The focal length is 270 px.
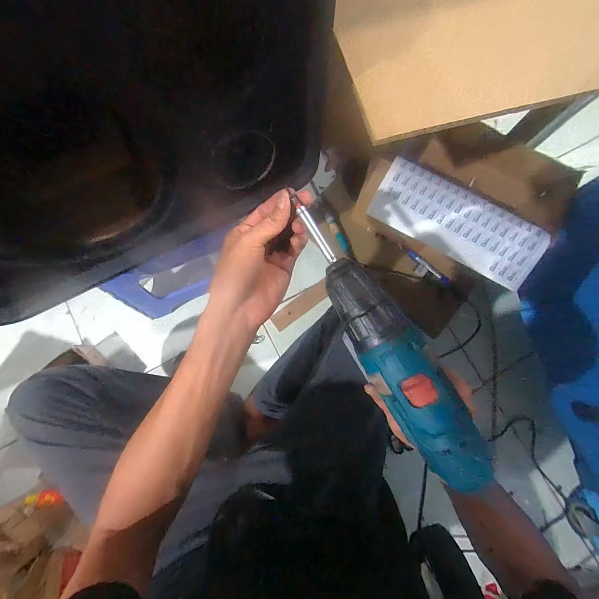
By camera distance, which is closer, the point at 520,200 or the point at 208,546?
the point at 208,546

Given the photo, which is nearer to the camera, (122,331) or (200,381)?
(200,381)

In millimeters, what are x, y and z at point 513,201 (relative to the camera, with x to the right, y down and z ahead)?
(432, -199, 536)

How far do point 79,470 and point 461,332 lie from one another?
2.482 feet

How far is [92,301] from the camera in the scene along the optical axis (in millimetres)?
640

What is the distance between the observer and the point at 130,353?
63.2cm

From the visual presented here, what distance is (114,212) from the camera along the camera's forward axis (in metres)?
0.345

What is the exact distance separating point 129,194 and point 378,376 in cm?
37.9

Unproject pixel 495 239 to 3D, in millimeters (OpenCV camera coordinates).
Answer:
(294, -90, 398)

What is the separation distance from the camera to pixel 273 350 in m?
0.639

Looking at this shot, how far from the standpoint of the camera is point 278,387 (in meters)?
0.516

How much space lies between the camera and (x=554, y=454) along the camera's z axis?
1.965ft

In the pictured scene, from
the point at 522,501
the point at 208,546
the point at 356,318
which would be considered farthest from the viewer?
the point at 522,501

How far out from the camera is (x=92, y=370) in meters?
0.413

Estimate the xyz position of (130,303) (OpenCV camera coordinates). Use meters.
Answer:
(-0.335, 0.007, 0.526)

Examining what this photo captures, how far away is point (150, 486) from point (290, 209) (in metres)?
0.287

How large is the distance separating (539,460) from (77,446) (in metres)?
0.934

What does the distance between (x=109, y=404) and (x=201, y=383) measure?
27.5cm

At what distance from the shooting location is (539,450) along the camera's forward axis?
61.8 centimetres

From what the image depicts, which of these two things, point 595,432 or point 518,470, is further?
point 518,470

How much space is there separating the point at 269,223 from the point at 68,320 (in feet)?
2.207

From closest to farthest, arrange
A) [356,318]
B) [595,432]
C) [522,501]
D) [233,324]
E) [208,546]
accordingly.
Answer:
[356,318] → [233,324] → [208,546] → [595,432] → [522,501]

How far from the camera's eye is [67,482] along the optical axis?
368 millimetres
